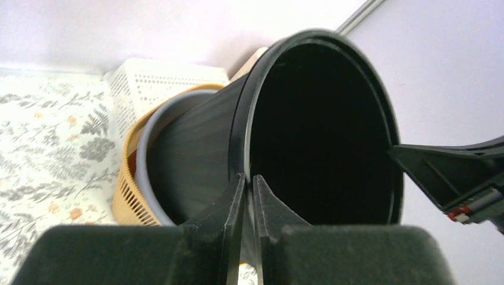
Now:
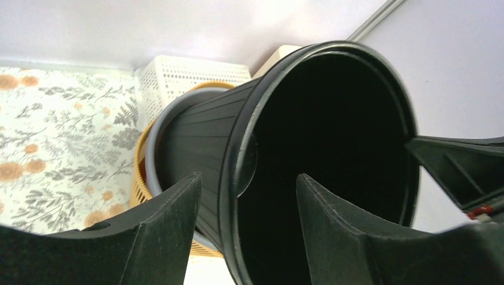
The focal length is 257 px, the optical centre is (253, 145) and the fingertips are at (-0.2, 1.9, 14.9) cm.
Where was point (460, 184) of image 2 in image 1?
[439, 187]
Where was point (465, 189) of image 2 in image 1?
[443, 191]
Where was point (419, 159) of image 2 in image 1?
[401, 164]
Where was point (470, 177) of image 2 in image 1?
[447, 180]
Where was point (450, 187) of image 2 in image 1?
[430, 190]
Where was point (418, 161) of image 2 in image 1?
[400, 167]
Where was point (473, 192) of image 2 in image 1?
[452, 193]
